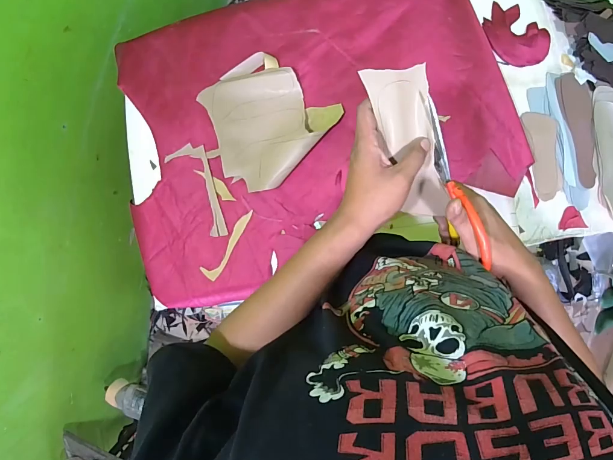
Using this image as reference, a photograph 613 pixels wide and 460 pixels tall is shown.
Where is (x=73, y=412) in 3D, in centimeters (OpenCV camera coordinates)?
(-81.5, 58.4, 95.9)

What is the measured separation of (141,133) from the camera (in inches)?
28.14

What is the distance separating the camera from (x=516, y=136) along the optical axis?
59.0cm

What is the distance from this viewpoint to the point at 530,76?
24.16 inches

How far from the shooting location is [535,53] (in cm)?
59.7

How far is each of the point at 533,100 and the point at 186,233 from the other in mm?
756

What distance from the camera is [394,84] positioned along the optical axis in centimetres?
37.0

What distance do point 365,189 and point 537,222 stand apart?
48.5cm

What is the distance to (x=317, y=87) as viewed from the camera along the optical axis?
674mm

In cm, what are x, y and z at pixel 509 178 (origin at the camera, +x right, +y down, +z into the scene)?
(37.8, -10.2, 62.1)

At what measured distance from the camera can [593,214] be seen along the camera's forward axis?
2.028ft

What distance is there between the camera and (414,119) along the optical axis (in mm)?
378

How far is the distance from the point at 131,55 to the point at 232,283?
558 mm

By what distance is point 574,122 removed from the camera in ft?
1.97

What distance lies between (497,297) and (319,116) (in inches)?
18.96

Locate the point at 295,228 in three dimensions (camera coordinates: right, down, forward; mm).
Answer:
(-21, -2, 709)
